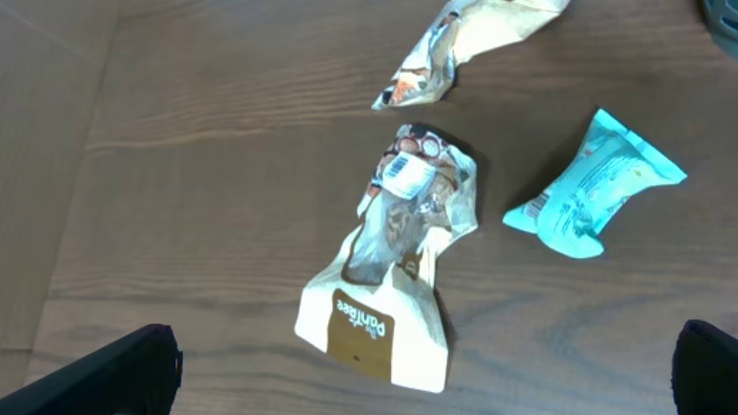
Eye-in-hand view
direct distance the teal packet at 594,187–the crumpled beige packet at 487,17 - 188 millimeters
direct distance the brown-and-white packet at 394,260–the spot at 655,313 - 205 millimeters
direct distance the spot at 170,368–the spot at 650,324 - 354 millimeters
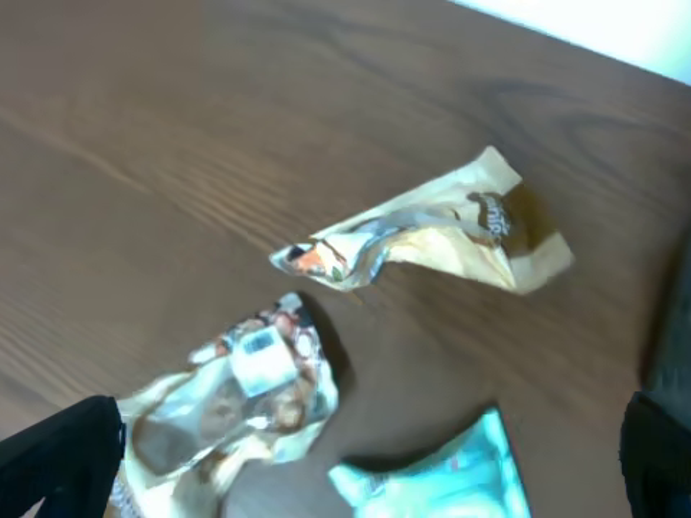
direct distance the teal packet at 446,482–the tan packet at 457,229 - 175 millimeters
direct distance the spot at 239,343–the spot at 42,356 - 176 millimeters
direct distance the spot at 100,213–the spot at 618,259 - 464 millimeters
